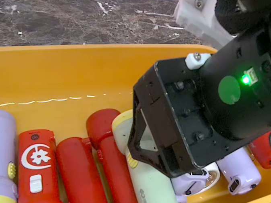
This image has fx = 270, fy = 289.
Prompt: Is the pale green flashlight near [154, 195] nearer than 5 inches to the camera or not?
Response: No

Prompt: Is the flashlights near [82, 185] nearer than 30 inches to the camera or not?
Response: Yes

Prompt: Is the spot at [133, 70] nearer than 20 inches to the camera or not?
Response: Yes

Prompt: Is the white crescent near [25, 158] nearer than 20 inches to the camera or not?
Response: Yes

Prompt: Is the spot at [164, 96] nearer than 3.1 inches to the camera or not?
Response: No

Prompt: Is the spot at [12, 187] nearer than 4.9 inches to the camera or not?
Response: No

